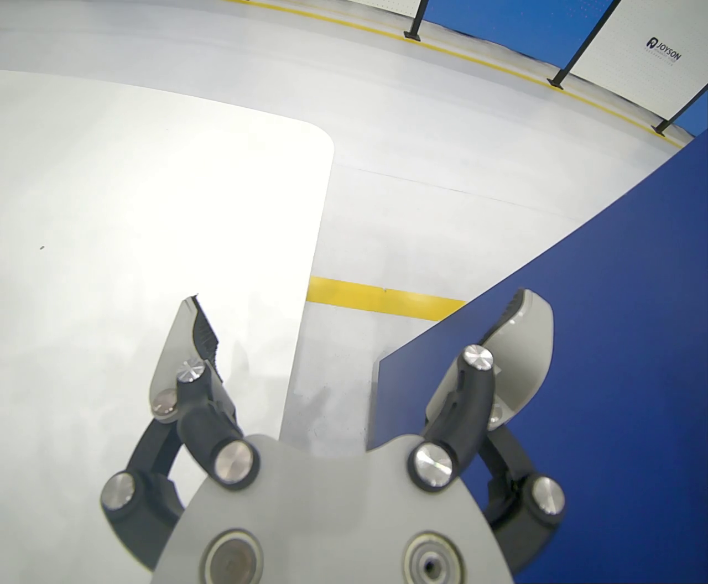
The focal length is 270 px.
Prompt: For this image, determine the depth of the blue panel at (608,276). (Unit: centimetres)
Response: Approximately 18.6 centimeters.

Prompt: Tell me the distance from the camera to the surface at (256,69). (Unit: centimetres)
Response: Approximately 147.5 centimeters.

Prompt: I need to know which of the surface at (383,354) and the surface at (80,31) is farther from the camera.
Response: The surface at (80,31).

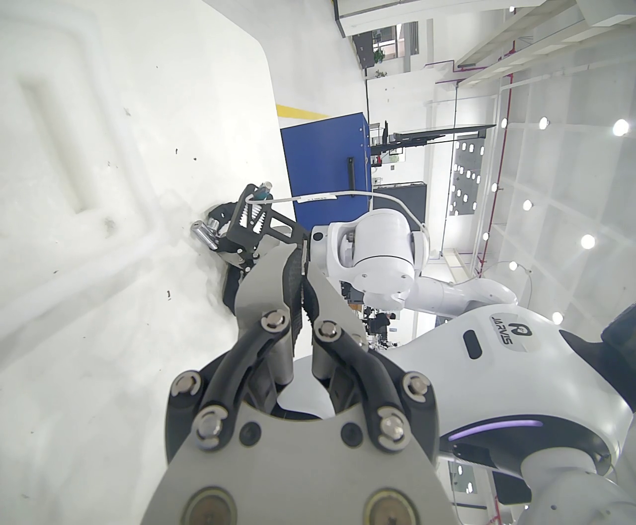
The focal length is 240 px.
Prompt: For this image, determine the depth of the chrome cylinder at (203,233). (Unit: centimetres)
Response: Approximately 33.7 centimeters.

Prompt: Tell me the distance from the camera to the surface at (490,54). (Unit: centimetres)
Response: Approximately 483.4 centimeters.

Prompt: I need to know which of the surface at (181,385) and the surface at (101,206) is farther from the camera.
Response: The surface at (101,206).

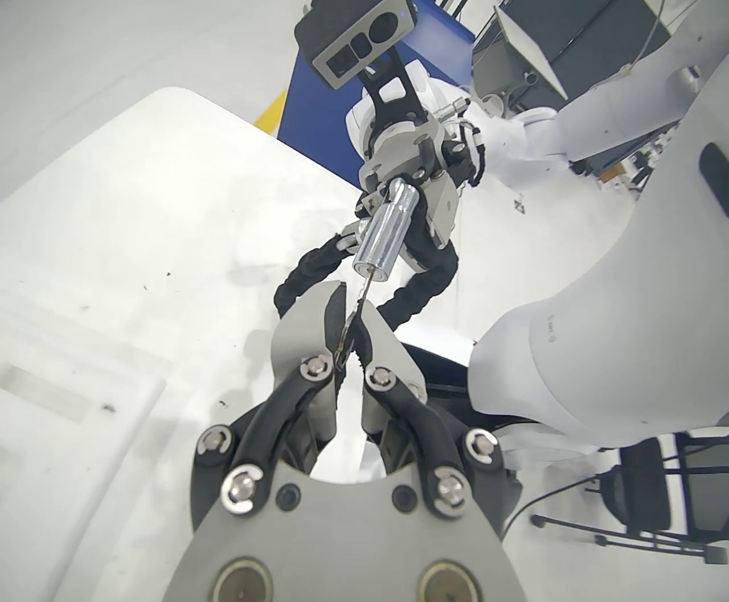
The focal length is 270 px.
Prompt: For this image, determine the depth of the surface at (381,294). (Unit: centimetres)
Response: Approximately 52.8 centimeters.

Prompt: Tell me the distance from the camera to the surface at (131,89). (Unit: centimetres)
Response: Approximately 116.0 centimeters.

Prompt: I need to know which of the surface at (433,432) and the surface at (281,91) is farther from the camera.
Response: The surface at (281,91).

